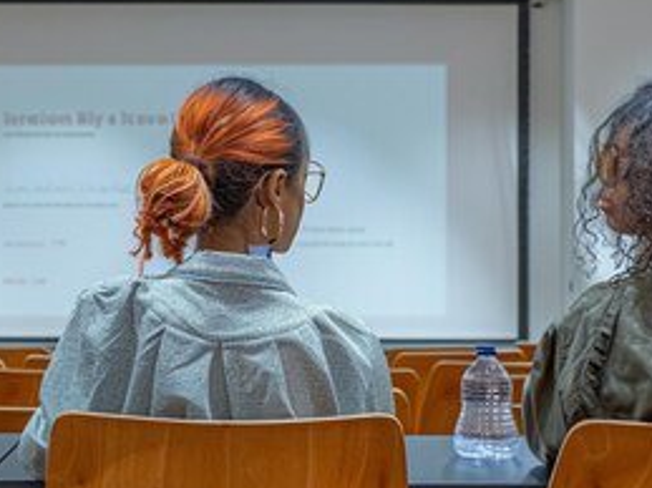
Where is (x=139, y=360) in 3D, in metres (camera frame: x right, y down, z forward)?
(-0.22, 0.14, 1.40)

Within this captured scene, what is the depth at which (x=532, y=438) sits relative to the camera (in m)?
1.52

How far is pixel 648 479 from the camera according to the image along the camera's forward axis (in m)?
1.27

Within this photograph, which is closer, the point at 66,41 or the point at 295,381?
the point at 295,381

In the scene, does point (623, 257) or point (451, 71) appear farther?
point (451, 71)

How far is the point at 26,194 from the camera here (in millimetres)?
6493

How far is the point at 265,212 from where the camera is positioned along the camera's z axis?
1.52m

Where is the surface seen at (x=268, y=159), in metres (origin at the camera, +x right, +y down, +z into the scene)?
(-0.07, -0.11, 1.52)

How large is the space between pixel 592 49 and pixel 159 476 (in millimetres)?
5707

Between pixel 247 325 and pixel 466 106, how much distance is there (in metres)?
5.44

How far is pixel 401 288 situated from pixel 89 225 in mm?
1767

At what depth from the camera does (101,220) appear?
6.52 metres

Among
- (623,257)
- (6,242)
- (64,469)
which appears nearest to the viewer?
(64,469)

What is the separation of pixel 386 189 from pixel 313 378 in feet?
17.2

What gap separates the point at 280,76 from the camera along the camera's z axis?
21.6 feet

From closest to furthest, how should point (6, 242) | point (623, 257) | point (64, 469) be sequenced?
point (64, 469), point (623, 257), point (6, 242)

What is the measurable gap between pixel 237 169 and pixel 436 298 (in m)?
5.27

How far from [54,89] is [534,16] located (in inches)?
107

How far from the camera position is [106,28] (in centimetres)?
652

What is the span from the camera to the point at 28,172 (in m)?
6.49

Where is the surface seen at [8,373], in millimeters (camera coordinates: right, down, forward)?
(-735, 302, 2707)

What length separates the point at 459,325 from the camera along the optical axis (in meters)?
6.72

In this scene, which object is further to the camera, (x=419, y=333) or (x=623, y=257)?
(x=419, y=333)
